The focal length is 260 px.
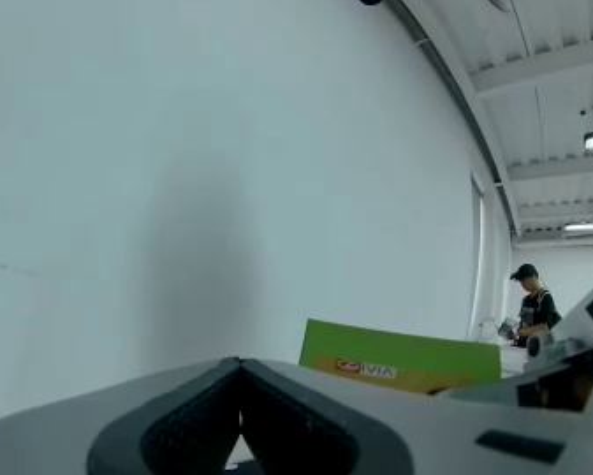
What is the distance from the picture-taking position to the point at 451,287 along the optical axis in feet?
5.051

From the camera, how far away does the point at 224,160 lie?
19.86 inches

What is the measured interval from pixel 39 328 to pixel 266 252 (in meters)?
0.442

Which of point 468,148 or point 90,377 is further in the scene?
point 468,148

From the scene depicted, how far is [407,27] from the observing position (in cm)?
150.5

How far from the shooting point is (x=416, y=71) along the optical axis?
1.438 metres

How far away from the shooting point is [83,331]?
31.2 centimetres

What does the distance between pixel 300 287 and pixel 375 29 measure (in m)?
1.313

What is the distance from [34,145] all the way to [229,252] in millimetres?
390

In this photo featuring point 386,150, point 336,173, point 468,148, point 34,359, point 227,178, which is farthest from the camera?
point 468,148

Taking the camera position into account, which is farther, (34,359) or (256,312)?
(256,312)

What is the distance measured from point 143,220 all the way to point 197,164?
15.1 centimetres

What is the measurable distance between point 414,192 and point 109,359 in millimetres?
1224

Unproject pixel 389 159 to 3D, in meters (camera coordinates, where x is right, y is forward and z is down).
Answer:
(0.368, 1.012, -0.298)

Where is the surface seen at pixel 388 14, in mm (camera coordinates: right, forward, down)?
(607, 1303, -1300)

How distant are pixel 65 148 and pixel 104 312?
269 millimetres

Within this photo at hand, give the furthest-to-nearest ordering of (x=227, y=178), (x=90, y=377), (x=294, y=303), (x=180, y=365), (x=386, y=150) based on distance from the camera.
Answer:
(x=386, y=150) → (x=294, y=303) → (x=227, y=178) → (x=180, y=365) → (x=90, y=377)

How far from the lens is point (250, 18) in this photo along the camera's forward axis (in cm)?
57.4

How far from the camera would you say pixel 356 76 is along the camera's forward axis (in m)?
0.908

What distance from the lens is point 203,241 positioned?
0.466 m

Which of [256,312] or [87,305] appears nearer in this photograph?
[87,305]

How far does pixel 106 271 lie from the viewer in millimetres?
343

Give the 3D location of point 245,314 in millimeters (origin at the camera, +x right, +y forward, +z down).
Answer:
(-101, 525, 158)
